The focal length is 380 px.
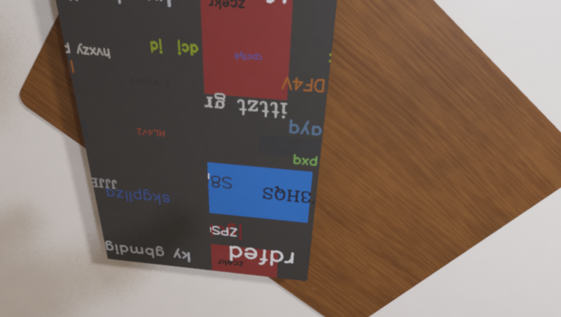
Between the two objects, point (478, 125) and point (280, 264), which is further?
point (280, 264)

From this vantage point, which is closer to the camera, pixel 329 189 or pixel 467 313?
pixel 329 189

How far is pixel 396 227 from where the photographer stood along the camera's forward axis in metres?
0.282

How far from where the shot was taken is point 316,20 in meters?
0.209

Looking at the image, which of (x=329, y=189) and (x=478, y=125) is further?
(x=329, y=189)

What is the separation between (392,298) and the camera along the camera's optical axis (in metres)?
0.313

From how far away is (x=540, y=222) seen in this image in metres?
0.270

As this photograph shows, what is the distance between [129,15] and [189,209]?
5.27 inches

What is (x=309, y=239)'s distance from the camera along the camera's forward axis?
276 millimetres

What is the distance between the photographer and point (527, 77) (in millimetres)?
227

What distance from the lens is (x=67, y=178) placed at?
0.297 meters

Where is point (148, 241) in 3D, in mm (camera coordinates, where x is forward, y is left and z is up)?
(293, 102, -64)

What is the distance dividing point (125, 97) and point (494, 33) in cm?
22.6

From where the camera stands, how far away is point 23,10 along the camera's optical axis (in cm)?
24.2

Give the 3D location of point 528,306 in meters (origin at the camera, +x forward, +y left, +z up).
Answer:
(0.305, -0.201, -0.120)

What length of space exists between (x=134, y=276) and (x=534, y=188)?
0.324 meters

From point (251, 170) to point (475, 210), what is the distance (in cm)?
16.2
